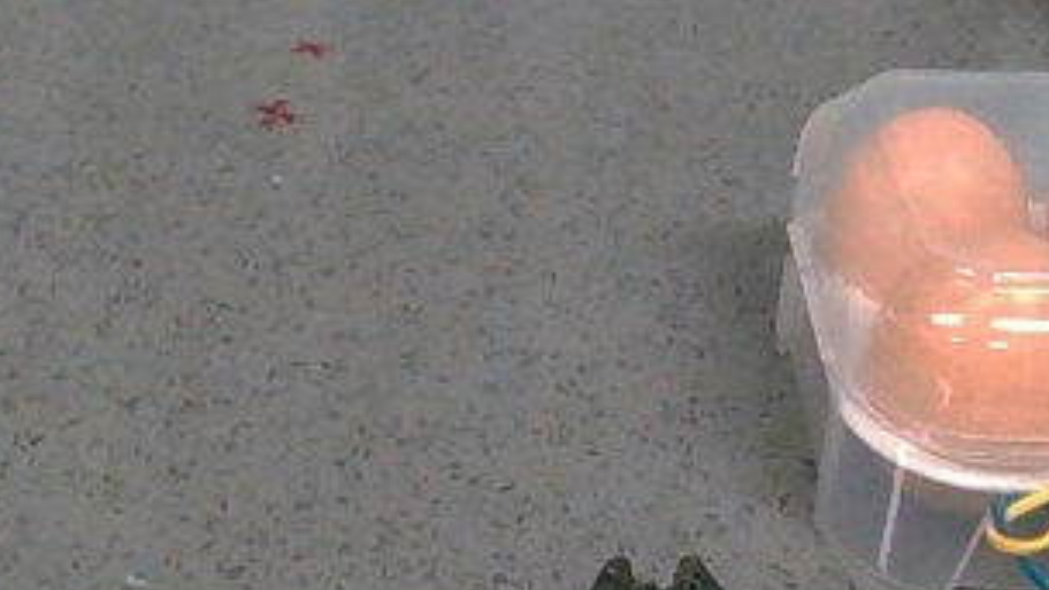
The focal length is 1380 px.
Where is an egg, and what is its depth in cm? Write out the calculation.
Location: (929, 188)
Edges: (829, 235), (1007, 152)
Size in pixels = sqrt((1007 - 829)^2 + (235 - 152)^2) = 196 px
Real size ≈ 4.0 cm
Depth = focal length * real size / size in pixels = 1380 * 4.0 / 196 = 28.2 cm
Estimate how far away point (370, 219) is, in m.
0.35
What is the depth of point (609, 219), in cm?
36.2
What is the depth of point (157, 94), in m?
0.41
